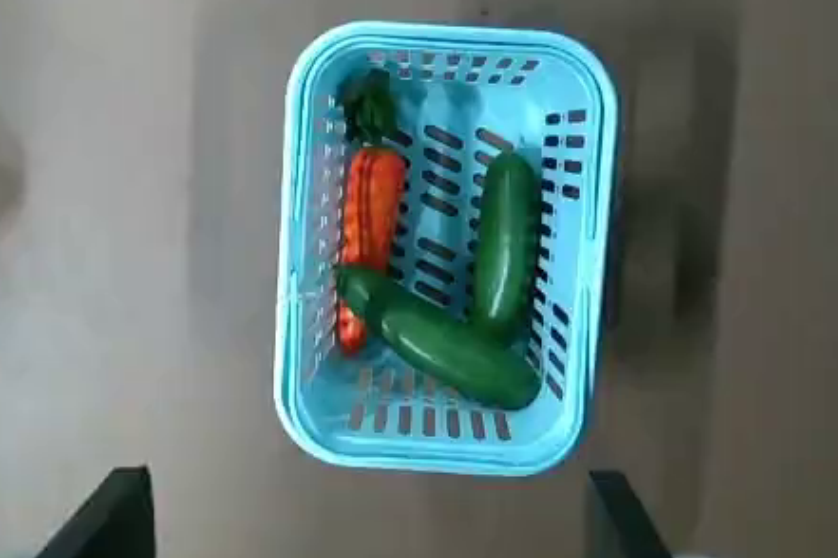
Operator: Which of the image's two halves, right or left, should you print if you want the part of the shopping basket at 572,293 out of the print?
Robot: left
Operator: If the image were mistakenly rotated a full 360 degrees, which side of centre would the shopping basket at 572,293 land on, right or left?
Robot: right
